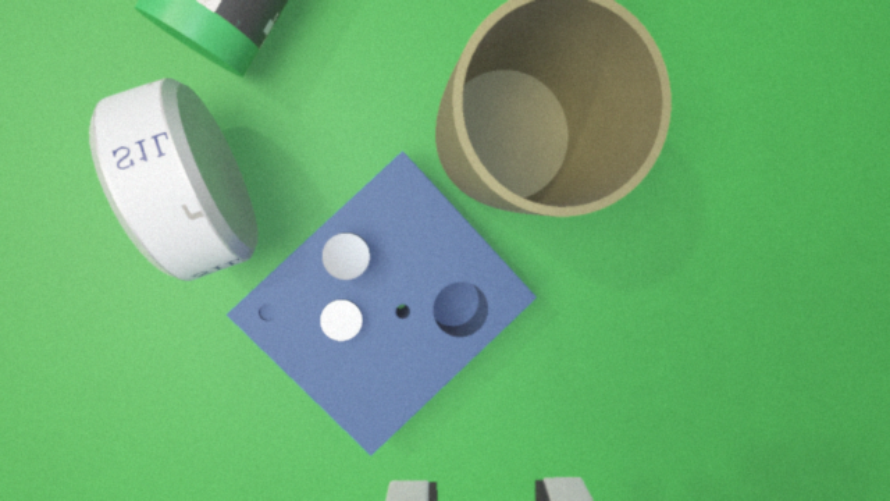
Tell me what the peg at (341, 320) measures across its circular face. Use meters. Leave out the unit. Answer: 0.02
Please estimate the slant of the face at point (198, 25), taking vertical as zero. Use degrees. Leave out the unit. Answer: 71
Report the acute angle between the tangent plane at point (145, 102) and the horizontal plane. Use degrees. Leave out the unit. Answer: 43
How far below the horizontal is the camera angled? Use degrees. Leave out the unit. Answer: 82
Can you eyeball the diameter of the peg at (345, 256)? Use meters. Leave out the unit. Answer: 0.02
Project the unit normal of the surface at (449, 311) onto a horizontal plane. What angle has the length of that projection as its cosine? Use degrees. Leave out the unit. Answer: 90
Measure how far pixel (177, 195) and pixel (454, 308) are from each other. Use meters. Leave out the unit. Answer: 0.15
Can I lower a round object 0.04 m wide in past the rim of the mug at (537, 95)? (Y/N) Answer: Y
